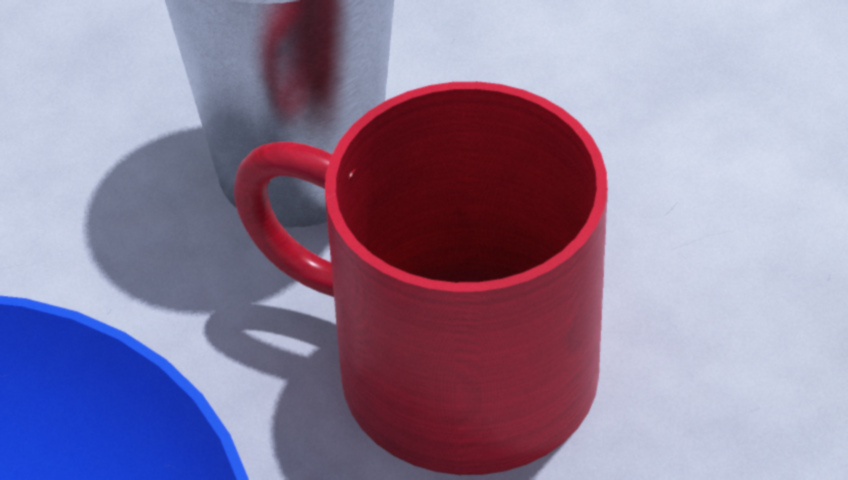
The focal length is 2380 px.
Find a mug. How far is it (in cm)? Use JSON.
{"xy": [454, 221], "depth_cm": 72.4}
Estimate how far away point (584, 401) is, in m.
0.701
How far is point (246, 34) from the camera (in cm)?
68.2
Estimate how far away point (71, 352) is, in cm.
66.9
